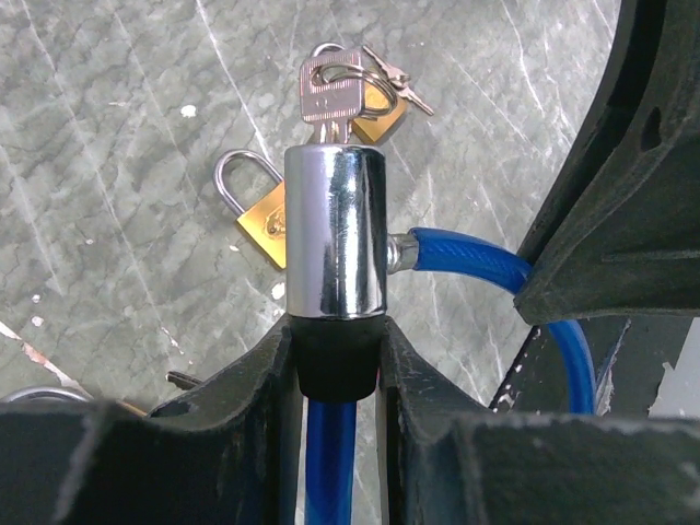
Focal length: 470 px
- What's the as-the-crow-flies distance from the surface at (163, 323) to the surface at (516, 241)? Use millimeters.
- About 218 millimeters apart.
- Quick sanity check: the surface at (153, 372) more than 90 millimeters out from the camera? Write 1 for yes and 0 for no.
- 1
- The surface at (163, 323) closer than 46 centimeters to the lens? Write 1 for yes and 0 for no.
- 1
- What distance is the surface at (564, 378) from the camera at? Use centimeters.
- About 29.7 centimeters.
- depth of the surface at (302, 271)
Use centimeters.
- 10.9 centimeters, roughly.
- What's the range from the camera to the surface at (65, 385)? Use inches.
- Looks like 7.2 inches.
